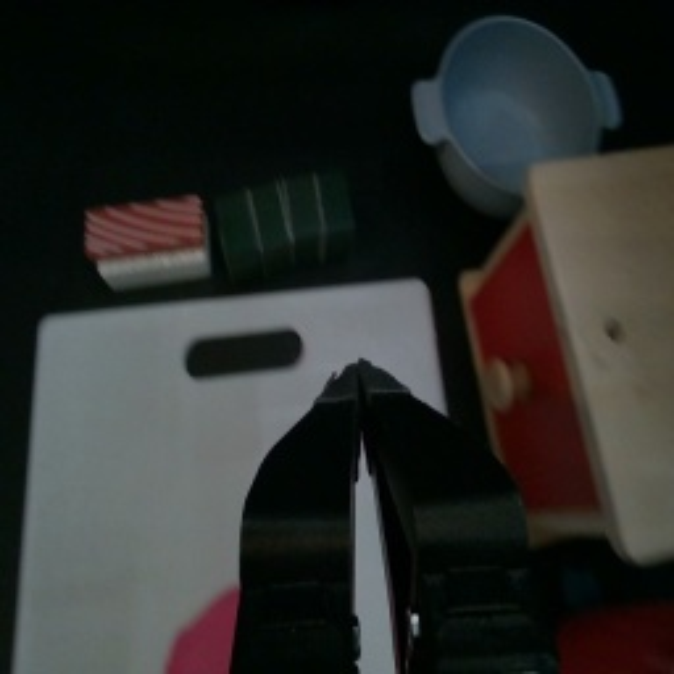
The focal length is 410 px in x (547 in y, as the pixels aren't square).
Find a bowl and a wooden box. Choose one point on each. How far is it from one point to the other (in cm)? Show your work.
Bowl: pixel (519, 106), depth ≈ 35.7 cm
Wooden box: pixel (620, 290), depth ≈ 19.5 cm
Difference in the image plane ≈ 13.7 cm
Depth difference = 35.7 − 19.5 = 16.2 cm
Straight-line distance = √(difference in the image plane² + depth difference²) = √(13.7² + 16.2²) = 21.2 cm
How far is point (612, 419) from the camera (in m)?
0.181
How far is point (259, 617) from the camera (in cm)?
6.8
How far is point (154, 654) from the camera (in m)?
0.249
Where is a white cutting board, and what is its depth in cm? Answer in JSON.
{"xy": [159, 501], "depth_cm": 26.9}
